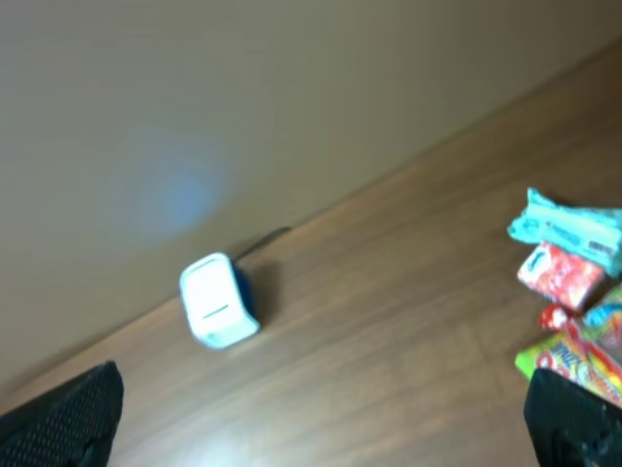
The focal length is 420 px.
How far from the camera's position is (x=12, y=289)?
69.2 centimetres

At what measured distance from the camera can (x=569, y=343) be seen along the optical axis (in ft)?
1.343

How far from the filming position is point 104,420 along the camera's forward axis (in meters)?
0.089

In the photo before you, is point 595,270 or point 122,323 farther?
point 122,323

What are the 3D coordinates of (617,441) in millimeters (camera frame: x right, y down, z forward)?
(49, 33, 65)

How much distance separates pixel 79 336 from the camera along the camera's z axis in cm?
82.5

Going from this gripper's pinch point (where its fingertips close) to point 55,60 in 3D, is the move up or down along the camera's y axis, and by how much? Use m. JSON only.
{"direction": "up", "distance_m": 0.222}

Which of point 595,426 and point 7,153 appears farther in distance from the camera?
point 7,153

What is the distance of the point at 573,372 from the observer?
15.37 inches

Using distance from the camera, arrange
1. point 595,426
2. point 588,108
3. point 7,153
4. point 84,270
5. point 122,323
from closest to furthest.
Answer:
point 595,426, point 7,153, point 588,108, point 84,270, point 122,323

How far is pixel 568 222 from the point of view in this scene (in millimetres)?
485

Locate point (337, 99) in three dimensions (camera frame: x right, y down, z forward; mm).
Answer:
(37, -185, 579)

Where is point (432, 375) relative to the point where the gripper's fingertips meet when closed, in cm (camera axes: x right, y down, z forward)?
(14.4, 13.7, 40.9)

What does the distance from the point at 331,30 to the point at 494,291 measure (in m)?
0.380

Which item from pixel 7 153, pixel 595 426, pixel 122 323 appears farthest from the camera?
pixel 122 323

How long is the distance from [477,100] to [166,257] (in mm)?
566

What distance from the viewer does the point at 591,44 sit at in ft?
2.015

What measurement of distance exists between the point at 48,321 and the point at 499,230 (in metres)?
0.775

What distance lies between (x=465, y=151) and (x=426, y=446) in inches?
16.95

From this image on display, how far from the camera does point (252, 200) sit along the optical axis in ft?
2.223

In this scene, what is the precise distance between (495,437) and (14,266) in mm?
710

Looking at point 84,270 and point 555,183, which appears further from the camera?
point 84,270

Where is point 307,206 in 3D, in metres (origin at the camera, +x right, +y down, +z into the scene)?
(-0.005, -0.045, 0.717)

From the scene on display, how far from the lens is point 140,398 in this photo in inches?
28.12

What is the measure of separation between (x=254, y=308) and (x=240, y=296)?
0.055 m

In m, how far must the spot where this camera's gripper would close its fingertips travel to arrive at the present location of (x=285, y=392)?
0.529

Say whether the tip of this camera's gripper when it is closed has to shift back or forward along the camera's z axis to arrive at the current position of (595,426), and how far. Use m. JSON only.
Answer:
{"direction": "back", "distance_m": 0.025}
